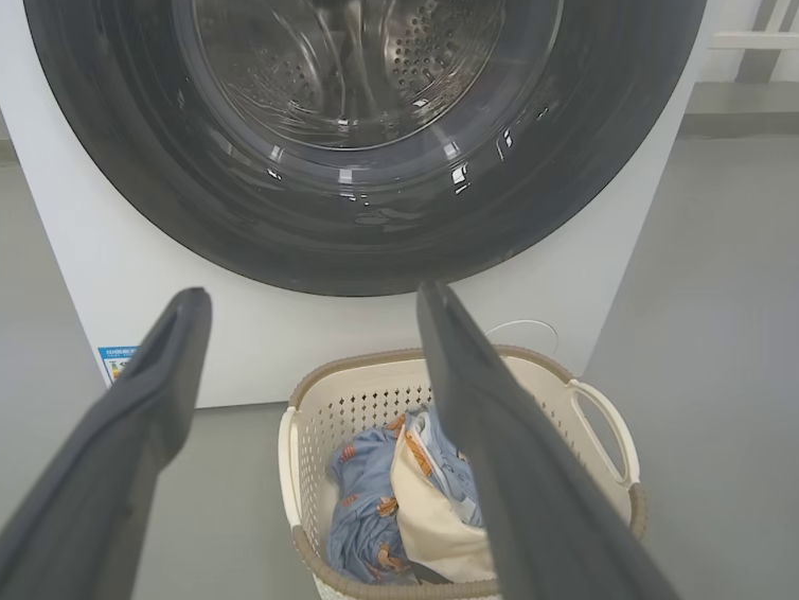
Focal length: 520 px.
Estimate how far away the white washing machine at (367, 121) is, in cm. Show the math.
Actual size ≈ 58.5 cm
Endpoints: (6, 121), (678, 121)
Apparent size = 678 - 6 = 672 px
Distance from the camera = focal length × actual size / apparent size = 520 × 58.5 / 672 = 45.3 cm
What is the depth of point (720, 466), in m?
0.59
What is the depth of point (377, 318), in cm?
57.2
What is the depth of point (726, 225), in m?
1.01
